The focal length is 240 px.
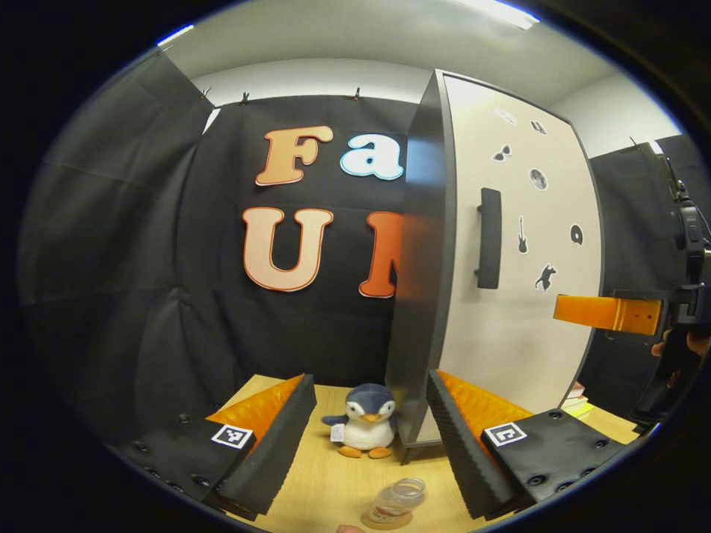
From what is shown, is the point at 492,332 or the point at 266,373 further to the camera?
the point at 266,373

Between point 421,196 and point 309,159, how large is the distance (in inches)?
21.81

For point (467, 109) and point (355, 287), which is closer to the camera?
point (467, 109)

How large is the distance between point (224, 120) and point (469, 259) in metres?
1.170

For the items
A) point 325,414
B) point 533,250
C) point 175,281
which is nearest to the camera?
point 533,250

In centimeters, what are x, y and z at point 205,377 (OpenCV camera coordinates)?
(-62.9, 51.4, 73.5)

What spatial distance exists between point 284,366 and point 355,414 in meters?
0.490

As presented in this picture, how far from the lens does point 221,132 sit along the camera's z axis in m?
0.763

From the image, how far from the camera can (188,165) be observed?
707 millimetres

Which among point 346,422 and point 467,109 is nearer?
point 467,109

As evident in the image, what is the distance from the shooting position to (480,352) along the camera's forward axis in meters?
0.293

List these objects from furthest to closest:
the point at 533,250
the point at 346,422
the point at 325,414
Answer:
1. the point at 325,414
2. the point at 346,422
3. the point at 533,250

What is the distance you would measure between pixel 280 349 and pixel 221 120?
1.152 meters

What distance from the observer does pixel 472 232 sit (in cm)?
29.5

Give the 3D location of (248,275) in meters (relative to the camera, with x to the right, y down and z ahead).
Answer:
(-0.380, 0.033, 0.779)

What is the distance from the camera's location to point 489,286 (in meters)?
0.259

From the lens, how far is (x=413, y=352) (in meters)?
0.382

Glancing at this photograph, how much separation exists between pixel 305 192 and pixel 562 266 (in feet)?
2.575

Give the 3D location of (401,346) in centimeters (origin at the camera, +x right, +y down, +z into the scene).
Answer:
(9.9, 20.1, 48.5)

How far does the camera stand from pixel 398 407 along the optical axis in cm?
40.2

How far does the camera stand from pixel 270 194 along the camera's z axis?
0.788 metres

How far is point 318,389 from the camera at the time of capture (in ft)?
2.326

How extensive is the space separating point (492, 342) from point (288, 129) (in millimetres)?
1053
